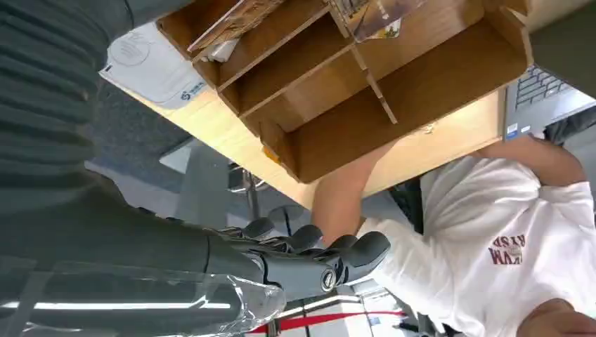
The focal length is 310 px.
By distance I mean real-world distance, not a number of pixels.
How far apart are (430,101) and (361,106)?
0.062 metres

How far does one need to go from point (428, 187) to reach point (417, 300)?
0.299m

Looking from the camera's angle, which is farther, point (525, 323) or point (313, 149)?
point (525, 323)

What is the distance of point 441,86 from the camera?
0.845ft

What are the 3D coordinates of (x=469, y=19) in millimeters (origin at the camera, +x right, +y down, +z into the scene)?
(149, -132, 263)

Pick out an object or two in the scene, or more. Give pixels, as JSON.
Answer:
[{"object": "white card reader", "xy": [151, 67]}]

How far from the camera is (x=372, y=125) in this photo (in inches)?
10.85

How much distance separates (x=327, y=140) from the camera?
0.294 meters

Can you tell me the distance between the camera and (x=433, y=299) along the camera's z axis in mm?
601

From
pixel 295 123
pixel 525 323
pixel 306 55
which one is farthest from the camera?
pixel 525 323

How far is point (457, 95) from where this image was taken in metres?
0.246

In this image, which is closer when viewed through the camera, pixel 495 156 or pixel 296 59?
pixel 296 59

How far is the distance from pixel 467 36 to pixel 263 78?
0.600 feet

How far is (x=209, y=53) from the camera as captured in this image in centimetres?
22.7

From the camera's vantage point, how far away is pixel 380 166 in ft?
1.917

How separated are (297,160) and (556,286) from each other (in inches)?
24.66

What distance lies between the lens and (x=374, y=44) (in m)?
0.271

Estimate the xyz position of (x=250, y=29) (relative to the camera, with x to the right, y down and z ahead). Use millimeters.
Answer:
(-37, -110, 236)
